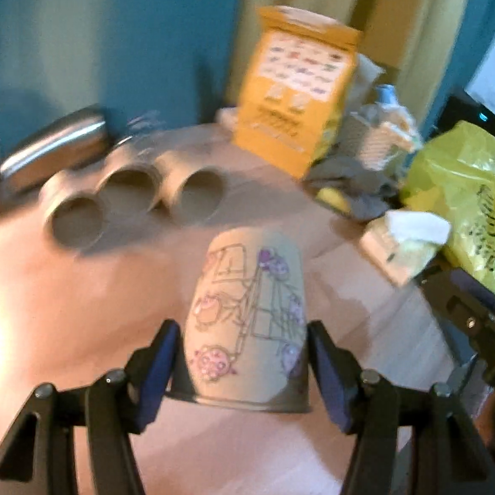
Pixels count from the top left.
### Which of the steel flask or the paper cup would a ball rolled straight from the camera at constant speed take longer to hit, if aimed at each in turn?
the steel flask

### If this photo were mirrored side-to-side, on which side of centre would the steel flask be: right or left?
right

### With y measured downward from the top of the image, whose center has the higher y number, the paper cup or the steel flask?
the paper cup

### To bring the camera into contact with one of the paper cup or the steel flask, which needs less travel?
the paper cup

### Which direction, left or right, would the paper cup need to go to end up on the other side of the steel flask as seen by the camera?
left

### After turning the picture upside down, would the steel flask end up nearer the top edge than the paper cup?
no

